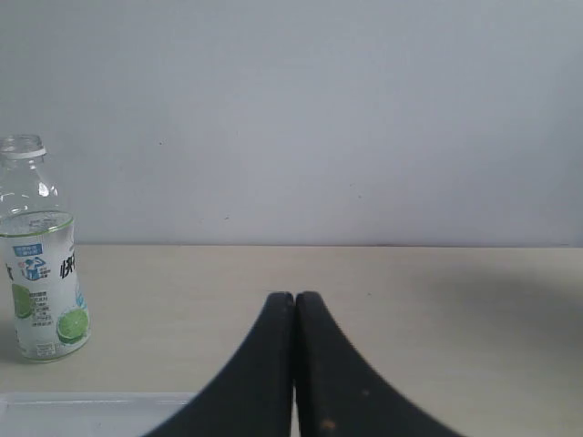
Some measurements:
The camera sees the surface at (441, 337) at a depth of 460 millimeters.
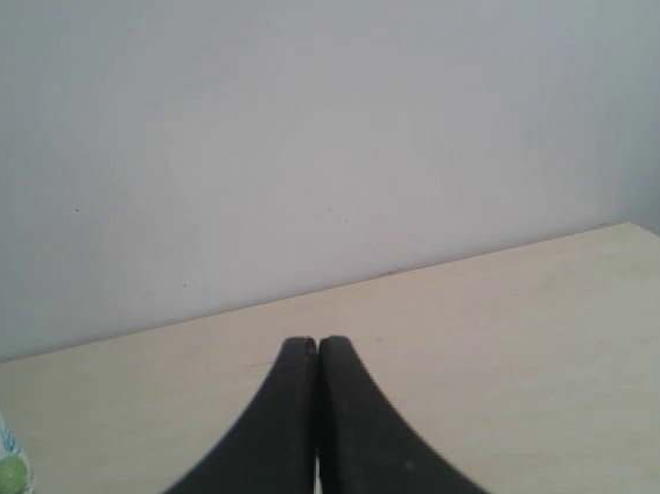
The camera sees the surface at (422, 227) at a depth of 667 millimeters.
